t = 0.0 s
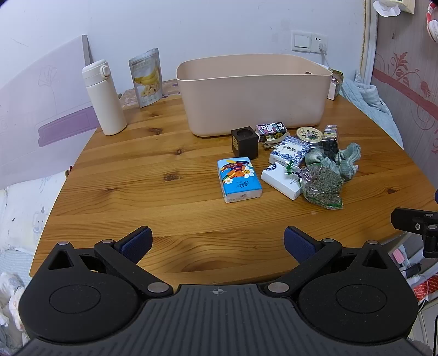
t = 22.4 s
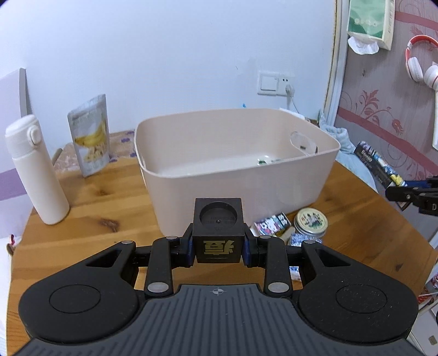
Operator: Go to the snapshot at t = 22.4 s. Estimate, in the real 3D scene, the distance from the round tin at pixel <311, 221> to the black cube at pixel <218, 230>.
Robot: 8.5 inches
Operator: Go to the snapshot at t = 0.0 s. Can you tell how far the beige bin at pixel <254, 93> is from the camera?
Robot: 12.7 inches
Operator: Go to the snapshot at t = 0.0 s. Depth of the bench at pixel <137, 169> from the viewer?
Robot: 13.1 inches
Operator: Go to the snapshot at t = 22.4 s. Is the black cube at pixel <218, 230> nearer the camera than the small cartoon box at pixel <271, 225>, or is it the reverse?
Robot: the black cube
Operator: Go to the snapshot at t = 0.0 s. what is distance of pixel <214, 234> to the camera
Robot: 9.2 inches
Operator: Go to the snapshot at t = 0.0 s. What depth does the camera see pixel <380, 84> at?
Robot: 24.8 inches
